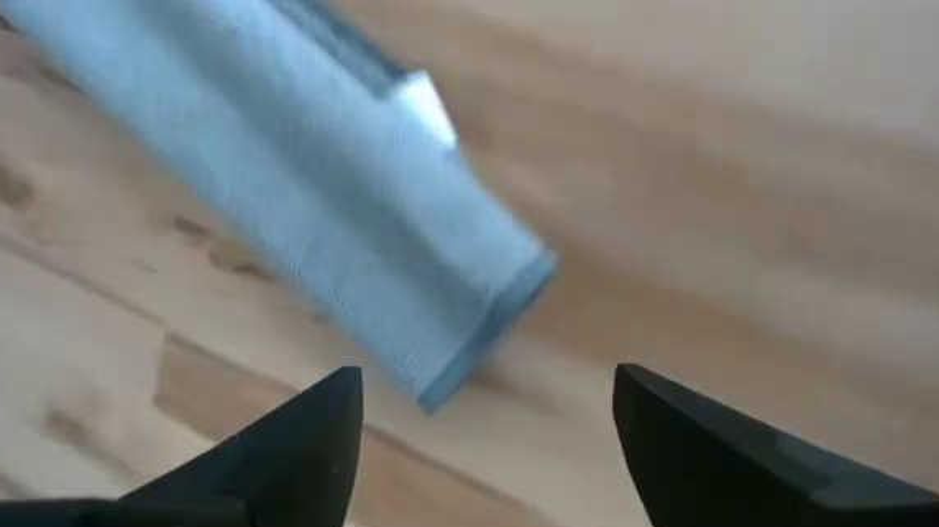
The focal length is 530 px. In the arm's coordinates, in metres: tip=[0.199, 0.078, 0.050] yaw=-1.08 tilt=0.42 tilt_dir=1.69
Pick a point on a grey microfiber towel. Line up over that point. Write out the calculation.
Grey microfiber towel: at (439, 297)
Where the gripper would land: (551, 319)
Error right in the image ≈ -0.025 m
Error up in the image ≈ 0.010 m
Image right, in the arm's axes = (cos(yaw), sin(yaw)) = (cos(-1.08), sin(-1.08)) = (0.471, -0.882)
Image up, in the arm's axes = (-sin(yaw), cos(yaw)) = (0.882, 0.471)
Move = error right * image right + error up * image up = -0.025 * (0.471, -0.882) + 0.010 * (0.882, 0.471) = (-0.003, 0.027) m
Target = tip + move = (0.199, 0.078) + (-0.003, 0.027) = (0.196, 0.105) m
Length of the move = sqrt((-0.003)^2 + 0.027^2) = 0.027 m
Lined up already (within 0.02 m)? 0.027 >= 0.02, so no
